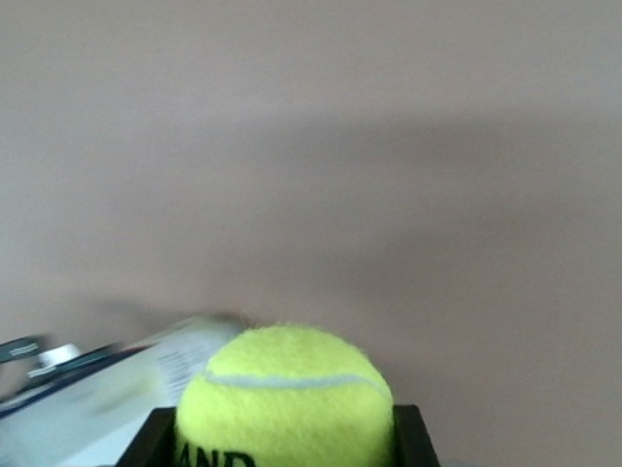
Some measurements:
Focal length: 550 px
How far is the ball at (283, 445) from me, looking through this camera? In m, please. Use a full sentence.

Seen from the camera, the ball at (283, 445) lies at a depth of 0.122 meters.

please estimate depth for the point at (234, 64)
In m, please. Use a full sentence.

The z-distance from the camera to the point at (234, 64) is 0.413 meters.

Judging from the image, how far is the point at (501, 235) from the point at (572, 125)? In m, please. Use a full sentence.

Between the point at (501, 235) and the point at (572, 125), the distance is 0.078 meters.

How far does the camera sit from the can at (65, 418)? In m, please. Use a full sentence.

The range from the camera to the can at (65, 418) is 0.307 meters.

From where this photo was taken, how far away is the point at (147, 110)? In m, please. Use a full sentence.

The point at (147, 110) has a depth from the camera of 0.460 meters.

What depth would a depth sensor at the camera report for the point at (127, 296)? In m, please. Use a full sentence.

The distance from the camera to the point at (127, 296) is 0.512 meters.

